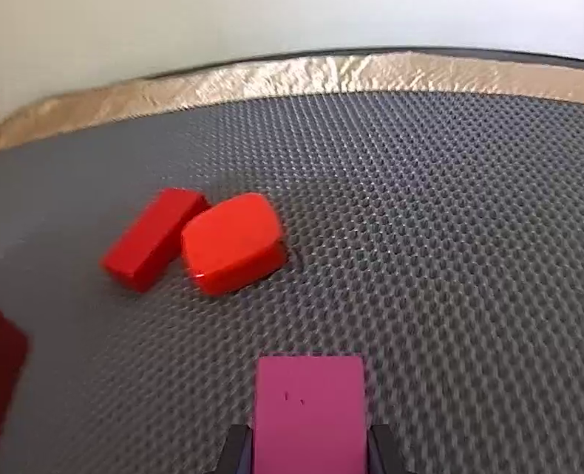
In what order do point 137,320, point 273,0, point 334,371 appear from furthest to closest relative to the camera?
point 273,0 > point 137,320 > point 334,371

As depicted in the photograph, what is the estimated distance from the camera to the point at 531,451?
11.3cm

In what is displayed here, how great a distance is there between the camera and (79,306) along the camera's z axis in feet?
0.717

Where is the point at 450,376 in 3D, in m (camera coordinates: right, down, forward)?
(0.053, 0.045, 0.139)

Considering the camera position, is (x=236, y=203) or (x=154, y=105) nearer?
(x=236, y=203)

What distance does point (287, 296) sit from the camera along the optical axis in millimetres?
182

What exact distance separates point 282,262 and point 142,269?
0.224ft

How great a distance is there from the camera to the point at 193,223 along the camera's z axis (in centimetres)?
20.6

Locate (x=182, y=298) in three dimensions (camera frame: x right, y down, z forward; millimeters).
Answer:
(-49, 27, 199)

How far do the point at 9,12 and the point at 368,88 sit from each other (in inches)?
19.84

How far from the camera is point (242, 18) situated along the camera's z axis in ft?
1.297

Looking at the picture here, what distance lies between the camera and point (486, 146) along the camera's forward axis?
218 millimetres

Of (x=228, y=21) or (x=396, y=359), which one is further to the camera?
(x=228, y=21)

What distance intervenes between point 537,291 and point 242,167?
0.170 metres

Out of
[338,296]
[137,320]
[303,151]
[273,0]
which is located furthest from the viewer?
[273,0]

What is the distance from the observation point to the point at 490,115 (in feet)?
0.773

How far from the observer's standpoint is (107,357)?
188 mm

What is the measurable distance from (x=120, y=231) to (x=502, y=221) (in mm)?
201

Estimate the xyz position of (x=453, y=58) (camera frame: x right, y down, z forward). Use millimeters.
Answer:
(109, -129, 288)

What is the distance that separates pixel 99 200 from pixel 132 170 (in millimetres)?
31

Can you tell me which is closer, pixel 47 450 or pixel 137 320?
pixel 47 450

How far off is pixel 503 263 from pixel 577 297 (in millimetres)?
33

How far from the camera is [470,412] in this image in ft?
0.422
